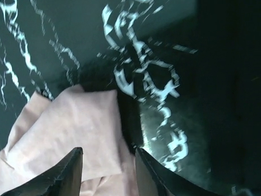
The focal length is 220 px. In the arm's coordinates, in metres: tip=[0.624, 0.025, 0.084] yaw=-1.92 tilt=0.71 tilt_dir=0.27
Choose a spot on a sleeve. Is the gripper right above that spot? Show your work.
Sleeve: pixel (80, 126)
Going straight down, the gripper lands at: (141, 124)
Gap right in the image ≈ -0.045 m
Gap up in the image ≈ 0.002 m
Image right, in the arm's axes = (cos(yaw), sin(yaw)) = (cos(-1.92), sin(-1.92)) = (-0.342, -0.940)
Image up, in the arm's axes = (-sin(yaw), cos(yaw)) = (0.940, -0.342)
Move = gap right × image right + gap up × image up = -0.045 × (-0.342, -0.940) + 0.002 × (0.940, -0.342) = (0.017, 0.042) m
Target = tip + move = (0.624, 0.025) + (0.017, 0.042) = (0.641, 0.067) m
Distance to move = √(0.017² + 0.042²) = 0.045 m
Lined up (within 0.02 m)? 0.045 ≥ 0.02, so no
